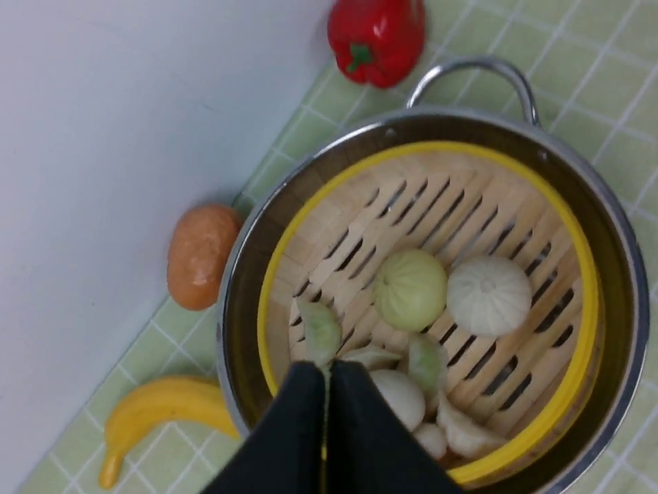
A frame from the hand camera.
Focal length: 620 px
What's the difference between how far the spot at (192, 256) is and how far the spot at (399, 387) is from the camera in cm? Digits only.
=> 7.8
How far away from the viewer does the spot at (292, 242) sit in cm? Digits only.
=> 45.3
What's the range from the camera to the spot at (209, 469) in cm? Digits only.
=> 47.7
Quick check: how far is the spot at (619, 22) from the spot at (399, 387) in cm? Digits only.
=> 32.3
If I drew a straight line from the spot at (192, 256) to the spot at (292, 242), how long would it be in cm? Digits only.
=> 8.1
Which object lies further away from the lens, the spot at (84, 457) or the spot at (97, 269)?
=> spot at (84, 457)
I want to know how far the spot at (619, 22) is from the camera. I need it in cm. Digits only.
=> 47.8
